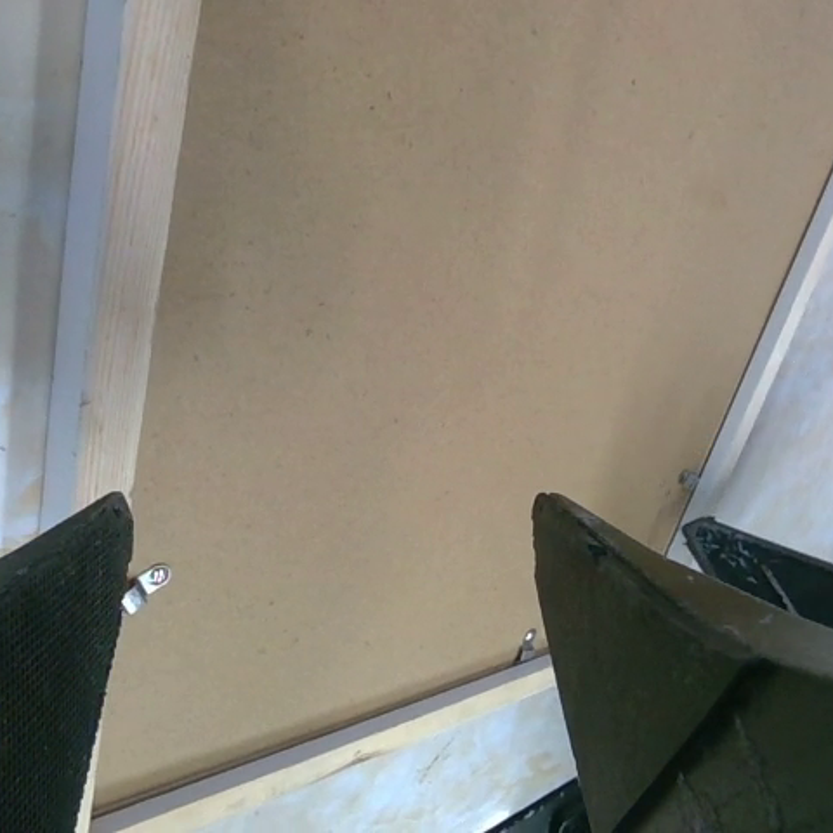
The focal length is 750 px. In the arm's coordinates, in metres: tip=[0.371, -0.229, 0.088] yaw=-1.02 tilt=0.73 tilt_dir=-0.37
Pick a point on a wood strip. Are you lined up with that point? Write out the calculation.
Wood strip: pixel (257, 781)
Where the gripper would land if lowered straight down: (189, 399)
Offset right in the image ≈ 0.015 m
Offset up in the image ≈ -0.165 m
Image right, in the arm's axes = (cos(yaw), sin(yaw)) = (cos(-1.02), sin(-1.02)) = (0.523, -0.852)
Image up, in the arm's axes = (-sin(yaw), cos(yaw)) = (0.852, 0.523)
Move = offset right * image right + offset up * image up = 0.015 * (0.523, -0.852) + (-0.165) * (0.852, 0.523) = (-0.133, -0.099) m
New position = tip + move = (0.371, -0.229) + (-0.133, -0.099) = (0.238, -0.328) m
Length of the move = sqrt((-0.133)^2 + (-0.099)^2) = 0.166 m
Lined up (within 0.02 m)? 0.166 >= 0.02, so no
